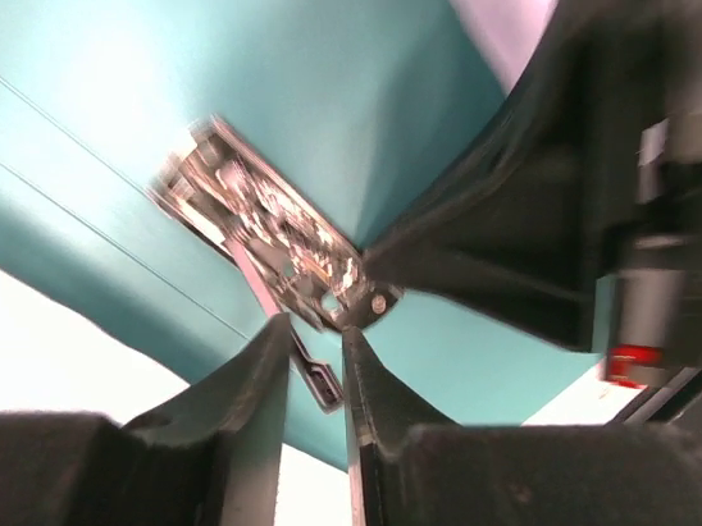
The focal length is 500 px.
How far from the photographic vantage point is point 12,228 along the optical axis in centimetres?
15.8

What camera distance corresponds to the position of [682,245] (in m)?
0.10

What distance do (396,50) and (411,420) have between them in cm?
12.5

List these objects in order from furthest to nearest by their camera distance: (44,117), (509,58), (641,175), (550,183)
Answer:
(509,58), (44,117), (550,183), (641,175)

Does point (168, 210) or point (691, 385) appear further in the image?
point (691, 385)

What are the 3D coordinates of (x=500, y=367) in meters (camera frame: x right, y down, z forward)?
(0.068, 0.048, 0.230)

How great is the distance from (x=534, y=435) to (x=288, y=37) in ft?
0.48

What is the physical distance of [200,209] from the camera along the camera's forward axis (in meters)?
0.17

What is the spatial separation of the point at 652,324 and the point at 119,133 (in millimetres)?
155

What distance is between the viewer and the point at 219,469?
2.04 inches

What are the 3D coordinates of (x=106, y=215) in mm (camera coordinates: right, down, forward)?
(-80, -16, 163)

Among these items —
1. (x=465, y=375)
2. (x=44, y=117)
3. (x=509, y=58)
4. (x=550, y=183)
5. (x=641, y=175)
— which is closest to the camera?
(x=641, y=175)

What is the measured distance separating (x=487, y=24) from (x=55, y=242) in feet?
0.52

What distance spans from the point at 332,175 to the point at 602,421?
0.20 m

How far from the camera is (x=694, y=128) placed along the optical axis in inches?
3.33

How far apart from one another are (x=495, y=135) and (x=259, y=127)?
2.91 inches

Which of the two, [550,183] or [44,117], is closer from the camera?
[550,183]

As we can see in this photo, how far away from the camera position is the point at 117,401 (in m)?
0.19

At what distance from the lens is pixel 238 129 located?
0.16 m

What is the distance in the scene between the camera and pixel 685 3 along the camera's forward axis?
8.0cm

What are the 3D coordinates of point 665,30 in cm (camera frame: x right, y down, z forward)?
(5.1, -3.8, 8.3)

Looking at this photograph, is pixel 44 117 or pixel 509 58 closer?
pixel 44 117

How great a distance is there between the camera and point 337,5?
152mm
